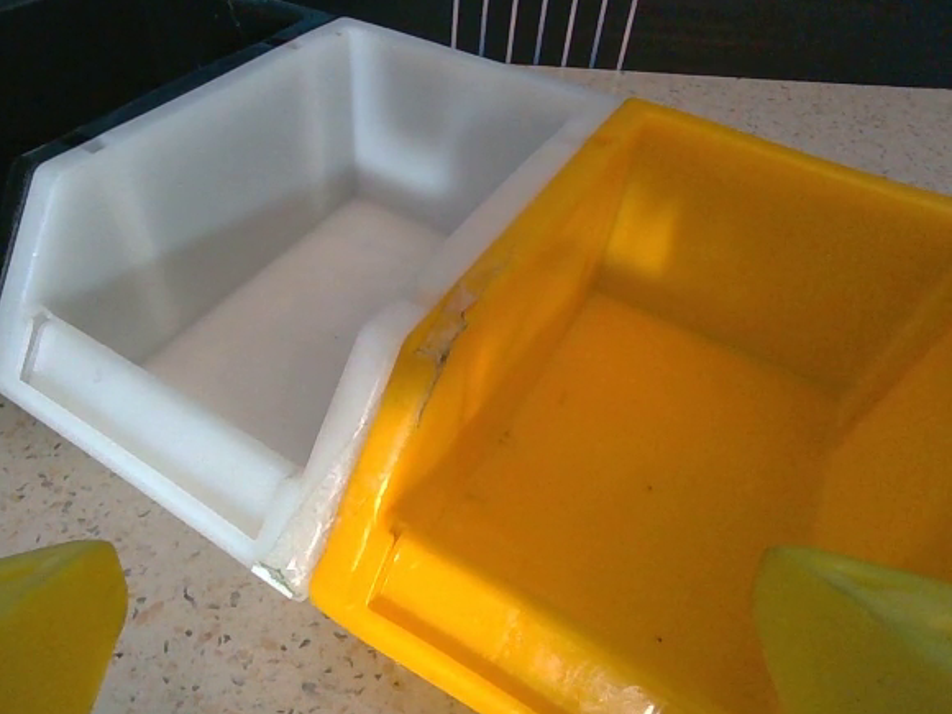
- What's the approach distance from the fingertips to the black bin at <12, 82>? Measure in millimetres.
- 220 mm
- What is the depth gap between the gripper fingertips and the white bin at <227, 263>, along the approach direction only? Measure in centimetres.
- 16.9 cm
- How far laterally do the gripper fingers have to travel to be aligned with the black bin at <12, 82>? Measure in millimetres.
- Left 182 mm
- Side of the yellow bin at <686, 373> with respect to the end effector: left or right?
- Right
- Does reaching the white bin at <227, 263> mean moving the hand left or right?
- Left
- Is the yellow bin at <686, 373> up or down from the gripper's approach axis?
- Down
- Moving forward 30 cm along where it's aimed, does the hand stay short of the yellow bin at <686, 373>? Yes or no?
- No
